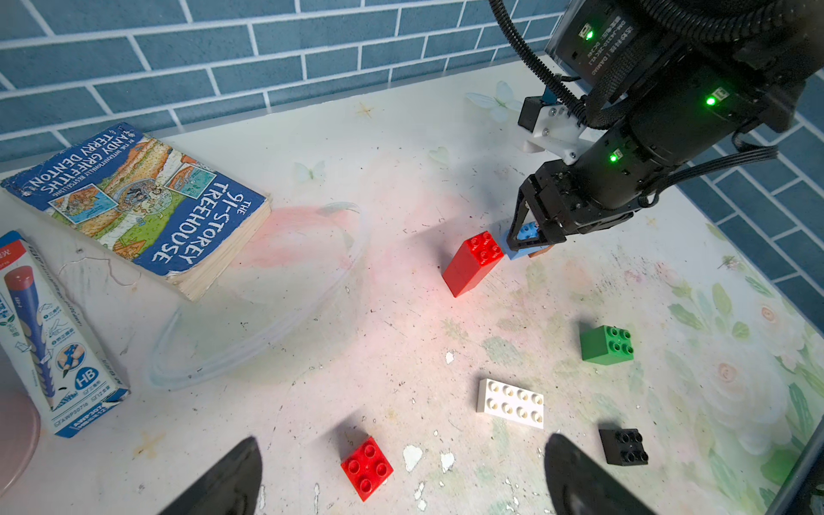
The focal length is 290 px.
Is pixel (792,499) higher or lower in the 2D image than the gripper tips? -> Lower.
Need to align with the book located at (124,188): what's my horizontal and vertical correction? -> Left: 29 centimetres, up: 3 centimetres.
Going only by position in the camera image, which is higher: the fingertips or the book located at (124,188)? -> The book located at (124,188).
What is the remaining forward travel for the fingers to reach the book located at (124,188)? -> ~25 centimetres.
